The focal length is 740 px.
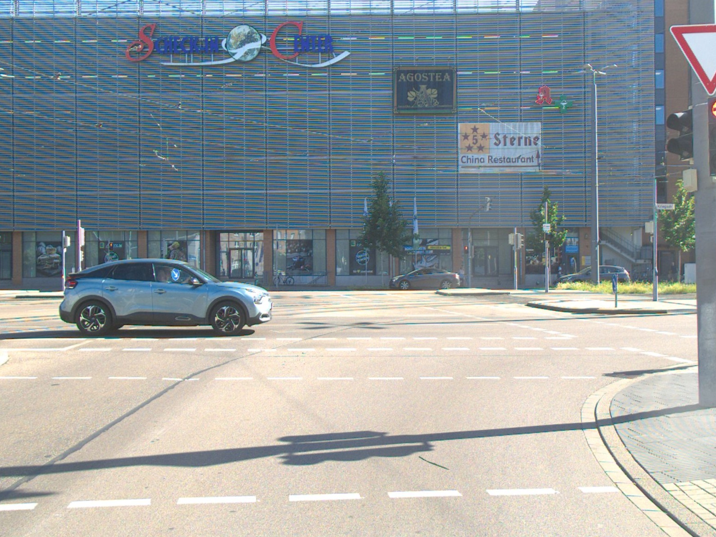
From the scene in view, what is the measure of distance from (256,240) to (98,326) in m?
50.5

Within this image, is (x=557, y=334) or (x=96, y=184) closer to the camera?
(x=557, y=334)

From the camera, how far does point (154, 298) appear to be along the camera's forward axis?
49.7ft

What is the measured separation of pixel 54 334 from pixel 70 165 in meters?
52.4

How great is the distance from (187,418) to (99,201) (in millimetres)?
59761

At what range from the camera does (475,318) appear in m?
19.7

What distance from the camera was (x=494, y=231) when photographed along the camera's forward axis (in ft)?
213

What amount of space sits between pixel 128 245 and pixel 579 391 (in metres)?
59.4

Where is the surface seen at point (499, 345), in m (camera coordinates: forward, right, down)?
(13.77, 2.63, 1.38)

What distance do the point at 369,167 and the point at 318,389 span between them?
54184 mm

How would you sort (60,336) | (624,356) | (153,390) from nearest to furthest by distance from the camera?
(153,390)
(624,356)
(60,336)

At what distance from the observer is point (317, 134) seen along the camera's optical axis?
6276 cm

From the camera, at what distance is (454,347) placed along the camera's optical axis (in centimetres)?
1346

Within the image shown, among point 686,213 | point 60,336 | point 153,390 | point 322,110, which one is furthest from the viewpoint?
point 322,110

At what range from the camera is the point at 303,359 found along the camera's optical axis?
11782 mm

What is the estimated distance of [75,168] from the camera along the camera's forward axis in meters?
63.3

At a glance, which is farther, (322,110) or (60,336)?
(322,110)

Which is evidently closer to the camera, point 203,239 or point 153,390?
point 153,390

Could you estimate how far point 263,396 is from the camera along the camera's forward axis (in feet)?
28.5

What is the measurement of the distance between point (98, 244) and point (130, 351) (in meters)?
54.4

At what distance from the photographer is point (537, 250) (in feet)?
179

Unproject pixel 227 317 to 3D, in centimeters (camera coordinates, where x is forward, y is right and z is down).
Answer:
(1522, -267, 96)

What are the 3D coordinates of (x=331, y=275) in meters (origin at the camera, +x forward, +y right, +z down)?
(63.18, -2.21, 0.59)
